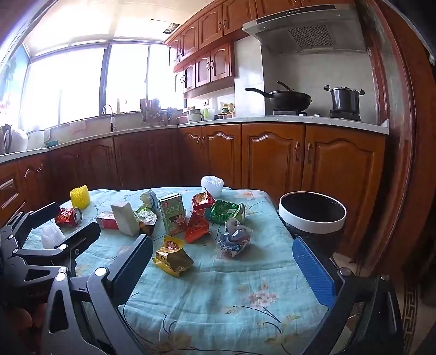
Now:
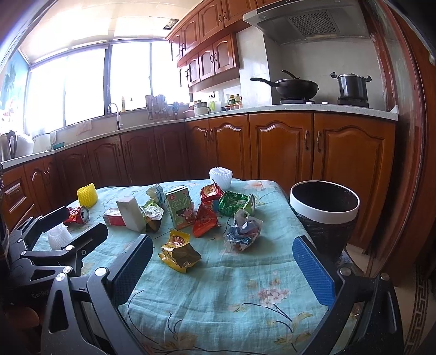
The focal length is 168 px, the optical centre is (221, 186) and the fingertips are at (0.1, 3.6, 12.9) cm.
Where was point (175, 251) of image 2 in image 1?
[169, 256]
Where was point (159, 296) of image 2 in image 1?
[154, 298]
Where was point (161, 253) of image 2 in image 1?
[155, 258]
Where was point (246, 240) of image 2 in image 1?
[236, 247]
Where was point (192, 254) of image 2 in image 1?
[185, 259]
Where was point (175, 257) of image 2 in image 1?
[169, 261]
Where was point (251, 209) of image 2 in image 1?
[241, 218]
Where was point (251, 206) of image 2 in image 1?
[241, 215]
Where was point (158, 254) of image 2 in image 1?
[152, 258]
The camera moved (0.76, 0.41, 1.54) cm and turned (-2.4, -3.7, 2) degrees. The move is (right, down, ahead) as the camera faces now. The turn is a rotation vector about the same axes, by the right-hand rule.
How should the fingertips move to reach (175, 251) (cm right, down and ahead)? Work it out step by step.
Same point in image 1: (169, 256)
Lens distortion: too large to triangulate
Estimated depth ≈ 22.7 cm
Right of the camera ≈ -6.8 cm
Down from the camera ≈ 9.5 cm
From the fingertips = (right, down, depth) - fingertips = (-6.8, 9.5, 22.7) - (0.1, 3.6, 12.9) = (-6.9, 5.9, 9.8) cm
Between the fingers? no
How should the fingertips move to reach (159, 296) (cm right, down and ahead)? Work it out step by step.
Same point in image 1: (154, 298)
Lens distortion: too large to triangulate
Estimated depth ≈ 18.6 cm
Right of the camera ≈ -8.7 cm
Down from the camera ≈ 15.2 cm
From the fingertips = (right, down, depth) - fingertips = (-8.7, 15.2, 18.6) - (0.1, 3.6, 12.9) = (-8.8, 11.6, 5.7) cm
Between the fingers? no
